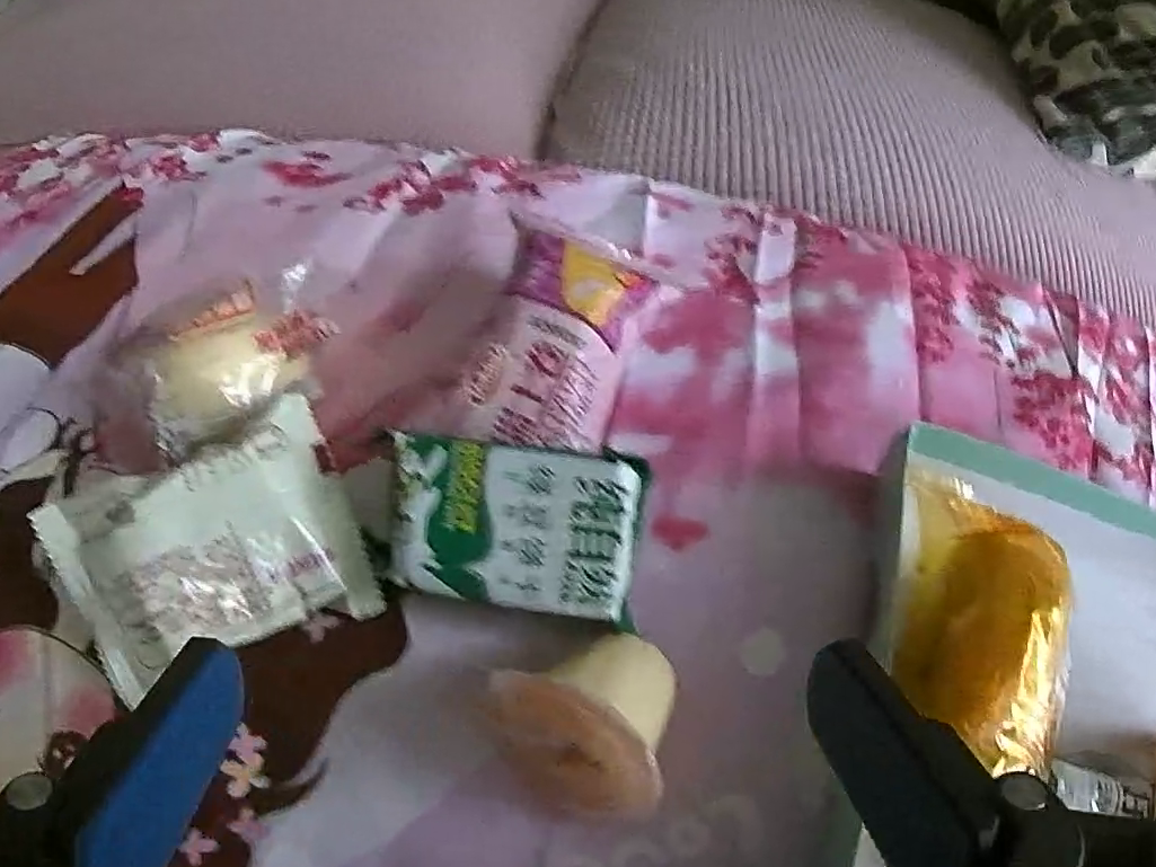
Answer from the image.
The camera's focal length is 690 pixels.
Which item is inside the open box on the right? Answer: A shiny gold-wrapped item
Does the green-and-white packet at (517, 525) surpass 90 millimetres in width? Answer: no
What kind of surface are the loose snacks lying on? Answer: They are lying on a pink and white printed cloth with a floral pattern.
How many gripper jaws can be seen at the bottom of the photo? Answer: Two jaws
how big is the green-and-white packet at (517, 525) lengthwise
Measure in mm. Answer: 62
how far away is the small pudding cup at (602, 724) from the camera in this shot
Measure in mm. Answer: 140
